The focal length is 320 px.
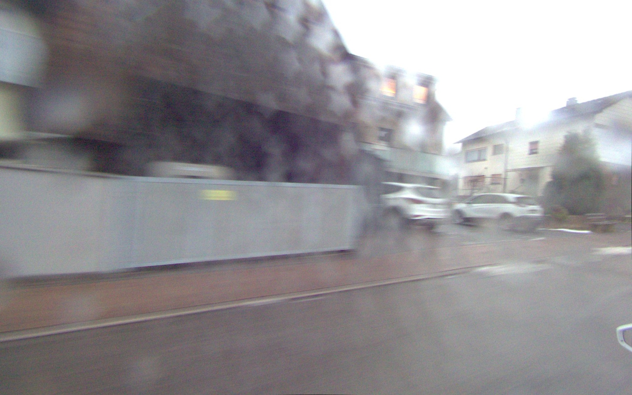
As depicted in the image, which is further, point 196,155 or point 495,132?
point 495,132

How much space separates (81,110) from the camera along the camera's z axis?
5566mm

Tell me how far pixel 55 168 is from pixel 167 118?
19.1ft

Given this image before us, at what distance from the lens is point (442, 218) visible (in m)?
11.4

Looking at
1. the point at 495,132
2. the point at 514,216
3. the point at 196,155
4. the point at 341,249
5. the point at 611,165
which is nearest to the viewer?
the point at 341,249

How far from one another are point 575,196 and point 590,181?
1.22 m

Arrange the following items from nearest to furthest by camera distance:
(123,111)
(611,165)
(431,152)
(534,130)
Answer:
(123,111) → (431,152) → (611,165) → (534,130)

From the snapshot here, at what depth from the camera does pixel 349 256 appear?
7.83 meters

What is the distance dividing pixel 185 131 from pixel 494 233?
11.7m

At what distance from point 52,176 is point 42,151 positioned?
45 cm

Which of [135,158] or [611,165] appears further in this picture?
[611,165]

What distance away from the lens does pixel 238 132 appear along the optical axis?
12.1 meters

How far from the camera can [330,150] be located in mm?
9341

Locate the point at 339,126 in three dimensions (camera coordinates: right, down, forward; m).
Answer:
(0.58, -1.94, 8.90)

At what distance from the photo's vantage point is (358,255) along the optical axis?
26.2ft

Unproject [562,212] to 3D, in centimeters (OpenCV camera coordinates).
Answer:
(1200, 57, 1594)

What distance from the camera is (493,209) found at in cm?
1444

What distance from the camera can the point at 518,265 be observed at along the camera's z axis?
748 cm

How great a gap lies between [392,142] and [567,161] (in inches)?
352

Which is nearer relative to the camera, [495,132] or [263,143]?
[263,143]

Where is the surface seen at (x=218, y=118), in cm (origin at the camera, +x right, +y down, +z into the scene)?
(-311, -242, 1009)

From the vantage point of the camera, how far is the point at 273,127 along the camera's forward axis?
35.1ft

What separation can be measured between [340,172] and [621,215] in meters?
21.8
